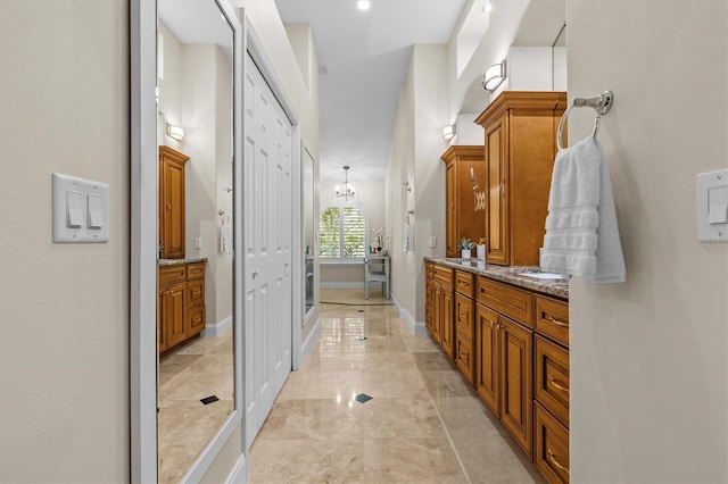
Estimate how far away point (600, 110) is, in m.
0.92
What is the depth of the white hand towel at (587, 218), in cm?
85.4
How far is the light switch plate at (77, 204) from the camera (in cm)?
66.7
